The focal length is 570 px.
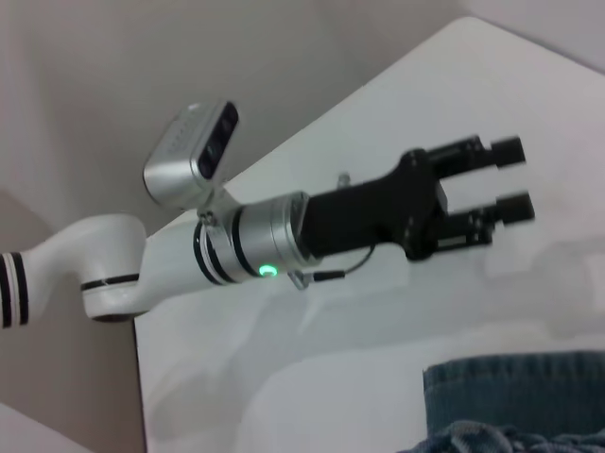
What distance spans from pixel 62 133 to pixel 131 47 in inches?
9.45

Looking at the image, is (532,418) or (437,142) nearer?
(532,418)

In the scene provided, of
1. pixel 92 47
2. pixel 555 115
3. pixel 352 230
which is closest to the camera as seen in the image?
pixel 352 230

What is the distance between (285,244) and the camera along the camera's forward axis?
395 millimetres

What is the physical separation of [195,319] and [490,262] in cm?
34.1

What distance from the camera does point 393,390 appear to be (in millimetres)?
481

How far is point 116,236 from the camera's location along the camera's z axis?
455 mm

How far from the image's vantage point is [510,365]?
1.458ft

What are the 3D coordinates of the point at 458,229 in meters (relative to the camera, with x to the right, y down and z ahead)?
(0.096, 0.001, 0.368)

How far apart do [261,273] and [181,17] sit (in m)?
0.782

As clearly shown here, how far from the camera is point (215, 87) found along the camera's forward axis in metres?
1.185

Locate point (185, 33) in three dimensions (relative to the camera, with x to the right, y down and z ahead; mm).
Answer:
(-230, -363, 1075)

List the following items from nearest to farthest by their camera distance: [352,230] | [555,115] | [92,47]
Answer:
[352,230], [555,115], [92,47]

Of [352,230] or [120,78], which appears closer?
[352,230]

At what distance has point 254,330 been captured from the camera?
1.996 ft

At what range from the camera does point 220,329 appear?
63.5 cm

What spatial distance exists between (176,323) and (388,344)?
28.4 centimetres

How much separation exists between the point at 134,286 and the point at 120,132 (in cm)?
83.2

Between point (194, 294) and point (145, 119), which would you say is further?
point (145, 119)

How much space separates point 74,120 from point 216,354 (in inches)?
28.86

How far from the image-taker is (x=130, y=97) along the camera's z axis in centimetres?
114.5

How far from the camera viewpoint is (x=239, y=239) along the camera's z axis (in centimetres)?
40.7

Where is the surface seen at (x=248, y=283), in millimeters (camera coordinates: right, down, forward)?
(-70, 65, 663)
